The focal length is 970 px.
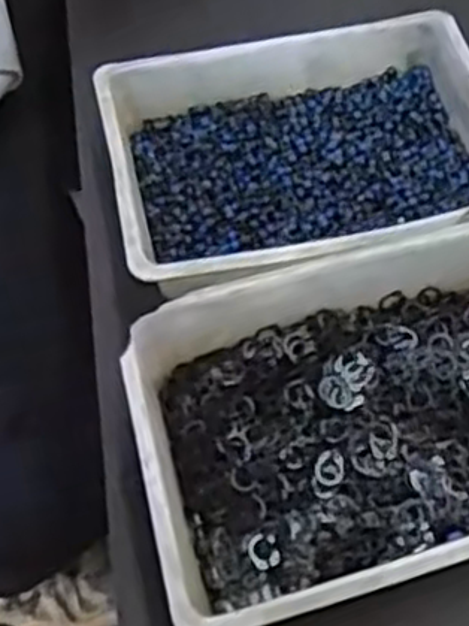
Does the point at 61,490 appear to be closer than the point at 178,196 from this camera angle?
No

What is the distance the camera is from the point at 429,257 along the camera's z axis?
466mm

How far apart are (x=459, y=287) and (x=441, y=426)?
78 mm

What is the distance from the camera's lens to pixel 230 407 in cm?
45.0

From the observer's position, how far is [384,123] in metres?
0.546

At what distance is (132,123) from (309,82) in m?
0.105

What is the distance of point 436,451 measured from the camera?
0.440 m

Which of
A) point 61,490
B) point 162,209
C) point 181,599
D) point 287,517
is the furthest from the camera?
point 61,490

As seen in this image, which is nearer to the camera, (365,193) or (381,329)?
(381,329)

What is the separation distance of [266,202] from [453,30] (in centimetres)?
15.2

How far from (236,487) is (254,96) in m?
0.228

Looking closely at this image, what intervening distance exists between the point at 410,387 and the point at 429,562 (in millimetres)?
92

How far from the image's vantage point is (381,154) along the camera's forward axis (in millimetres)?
536

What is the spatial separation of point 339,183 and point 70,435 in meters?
0.471

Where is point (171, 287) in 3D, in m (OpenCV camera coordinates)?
(-0.029, -0.012, 0.449)

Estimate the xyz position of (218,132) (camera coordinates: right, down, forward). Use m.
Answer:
(-0.009, -0.101, 0.539)

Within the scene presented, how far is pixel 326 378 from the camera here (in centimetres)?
45.2

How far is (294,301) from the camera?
460mm

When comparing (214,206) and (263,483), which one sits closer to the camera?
(263,483)

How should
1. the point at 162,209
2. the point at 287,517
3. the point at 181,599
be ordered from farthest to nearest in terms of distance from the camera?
the point at 162,209
the point at 287,517
the point at 181,599

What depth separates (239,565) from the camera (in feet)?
1.404

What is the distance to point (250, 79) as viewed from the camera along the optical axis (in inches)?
21.42

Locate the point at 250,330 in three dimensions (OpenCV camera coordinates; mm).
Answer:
(8, 8, 466)
